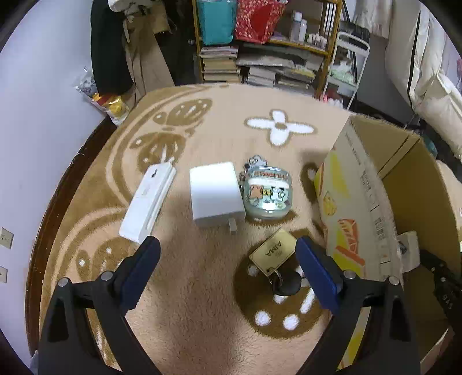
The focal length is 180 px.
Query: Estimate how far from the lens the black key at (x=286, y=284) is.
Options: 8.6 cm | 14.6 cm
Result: 14.6 cm
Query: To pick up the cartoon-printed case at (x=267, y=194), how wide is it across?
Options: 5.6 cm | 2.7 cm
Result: 5.6 cm
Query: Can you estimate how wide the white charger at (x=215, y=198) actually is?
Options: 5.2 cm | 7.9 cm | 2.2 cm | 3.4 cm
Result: 5.2 cm
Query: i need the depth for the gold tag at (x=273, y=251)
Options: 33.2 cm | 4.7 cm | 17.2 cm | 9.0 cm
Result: 17.2 cm
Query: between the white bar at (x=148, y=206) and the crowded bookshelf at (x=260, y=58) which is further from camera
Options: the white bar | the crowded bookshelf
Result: the crowded bookshelf
